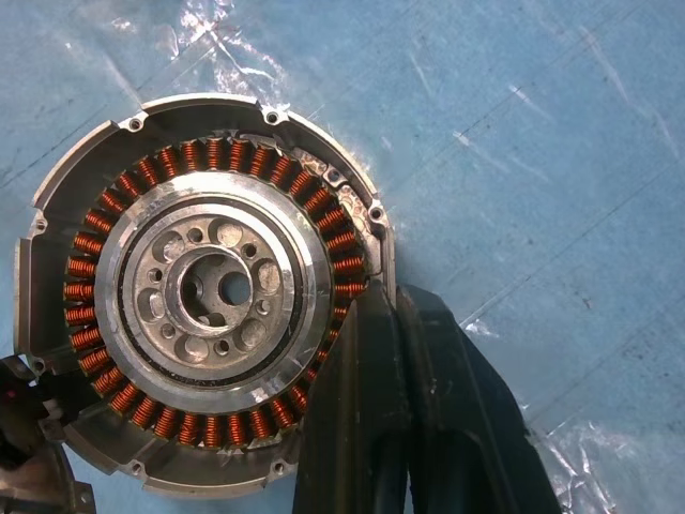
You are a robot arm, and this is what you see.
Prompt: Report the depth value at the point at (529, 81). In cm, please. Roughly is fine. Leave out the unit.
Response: 13

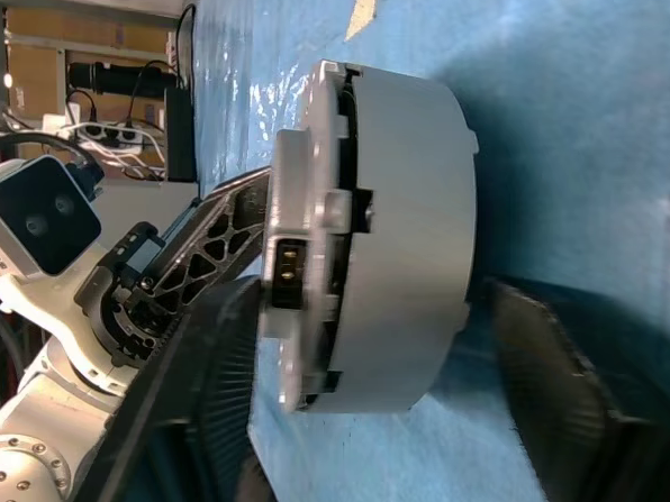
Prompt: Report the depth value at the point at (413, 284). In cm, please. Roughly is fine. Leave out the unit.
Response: 9

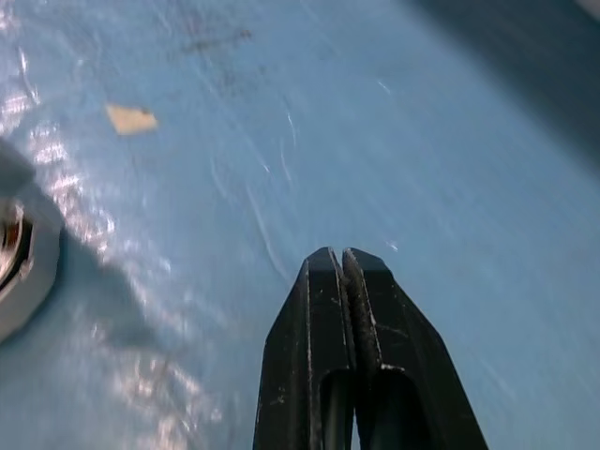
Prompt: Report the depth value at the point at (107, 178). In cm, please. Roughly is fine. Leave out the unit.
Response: 22

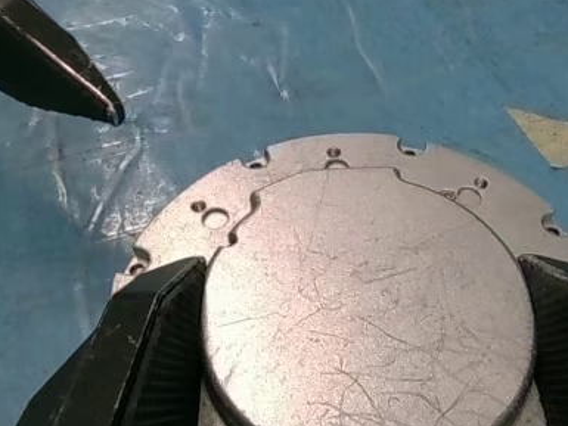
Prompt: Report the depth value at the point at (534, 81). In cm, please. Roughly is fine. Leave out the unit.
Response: 20

